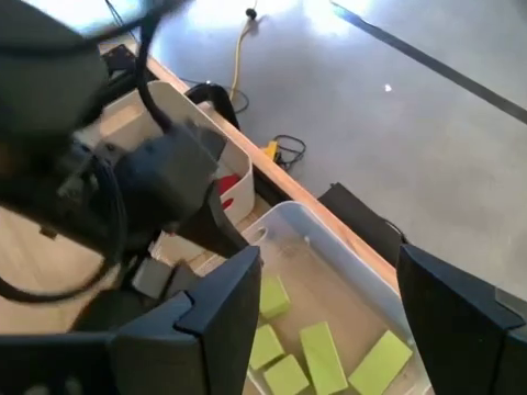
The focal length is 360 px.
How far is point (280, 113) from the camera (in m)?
1.68
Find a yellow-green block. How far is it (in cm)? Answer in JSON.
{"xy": [326, 369], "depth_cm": 32.7}
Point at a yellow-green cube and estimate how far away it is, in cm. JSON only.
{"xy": [284, 376], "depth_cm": 31.6}
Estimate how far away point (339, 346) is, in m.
0.35
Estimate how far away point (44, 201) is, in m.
0.19
